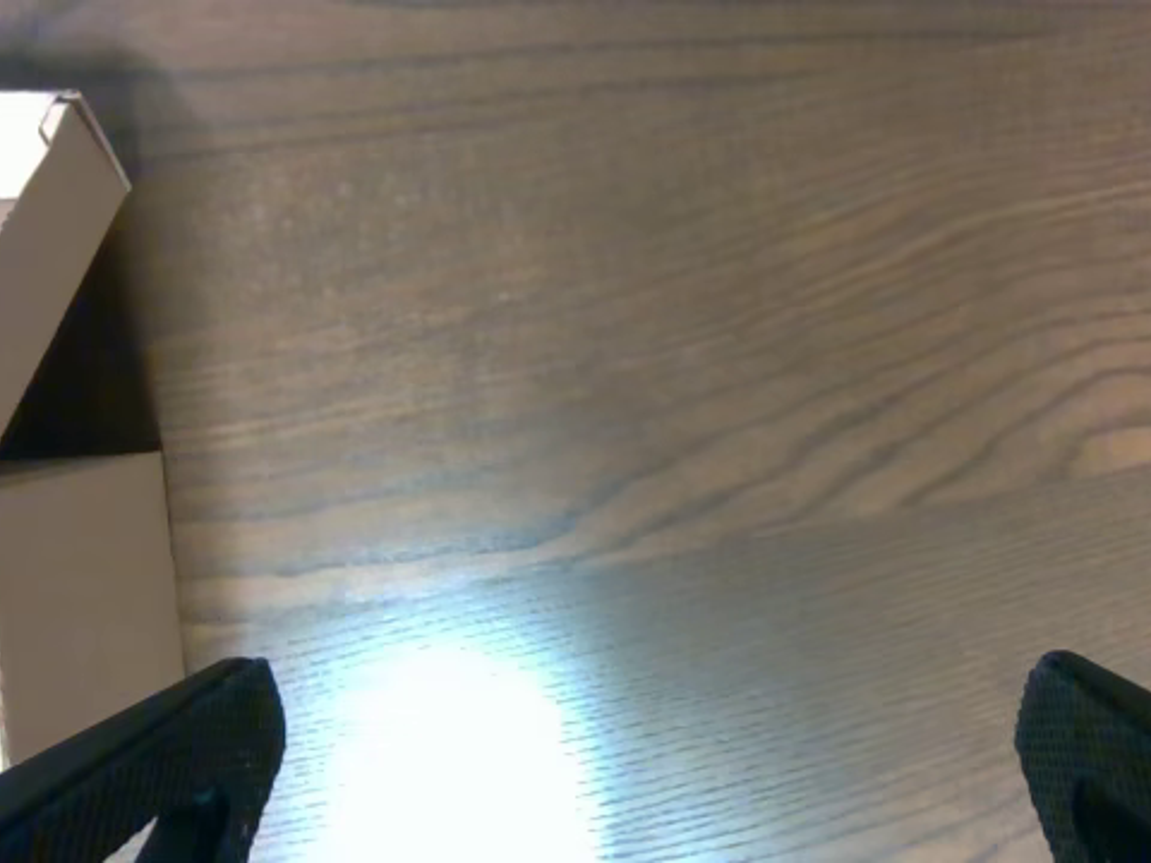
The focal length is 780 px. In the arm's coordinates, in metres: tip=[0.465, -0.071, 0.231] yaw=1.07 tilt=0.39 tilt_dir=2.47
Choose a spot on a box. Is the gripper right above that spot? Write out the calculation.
Box: at (53, 554)
Spot straight below the gripper: (607, 482)
Error right in the picture ≈ -0.186 m
Error up in the picture ≈ -0.017 m
Picture right, in the arm's axes = (cos(yaw), sin(yaw)) = (cos(1.07), sin(1.07)) = (0.480, 0.877)
Picture up, in the arm's axes = (-sin(yaw), cos(yaw)) = (-0.877, 0.480)
Move = error right * picture right + error up * picture up = -0.186 * (0.480, 0.877) + (-0.017) * (-0.877, 0.480) = (-0.074, -0.171) m
Goal = tip + move = (0.465, -0.071) + (-0.074, -0.171) = (0.391, -0.242) m
Length of the move = sqrt((-0.074)^2 + (-0.171)^2) = 0.186 m
Lined up (within 0.02 m)? 0.186 >= 0.02, so no
